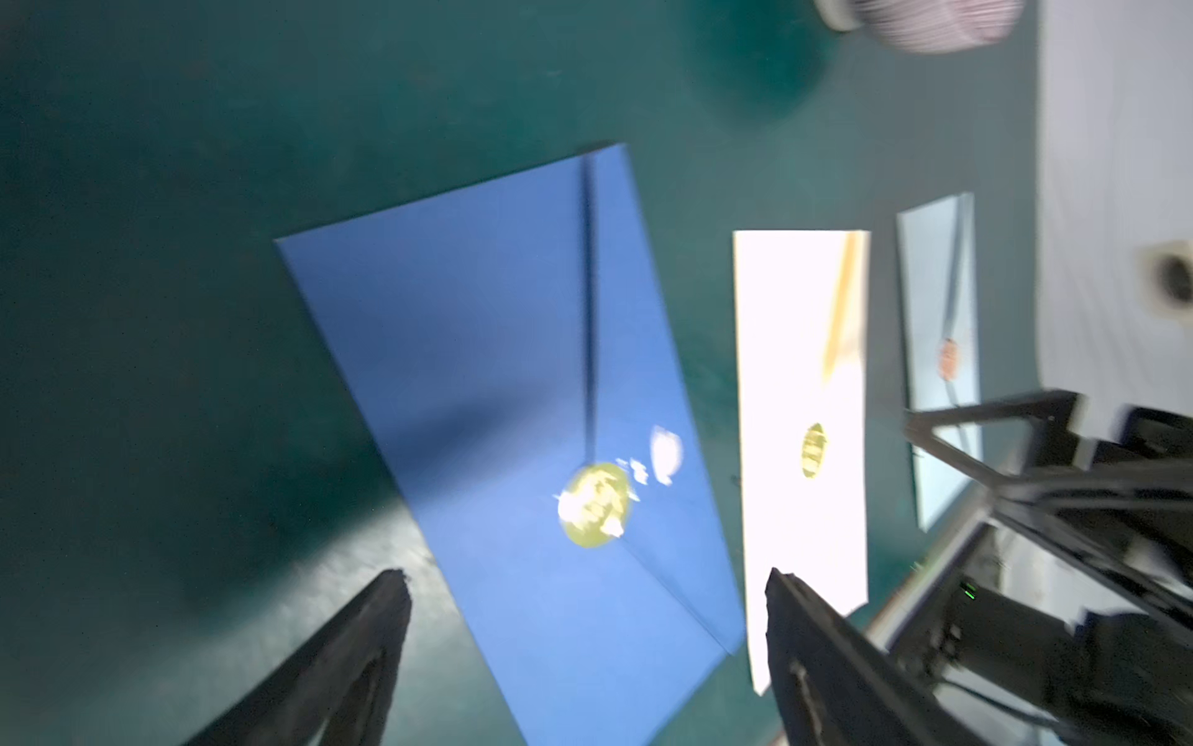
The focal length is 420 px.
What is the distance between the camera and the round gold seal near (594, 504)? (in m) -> Depth: 0.157 m.
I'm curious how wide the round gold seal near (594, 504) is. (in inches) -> Roughly 1.2 in.
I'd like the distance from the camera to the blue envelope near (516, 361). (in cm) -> 13.6 cm or so.
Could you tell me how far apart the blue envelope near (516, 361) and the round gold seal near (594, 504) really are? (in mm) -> Straight line: 60 mm.
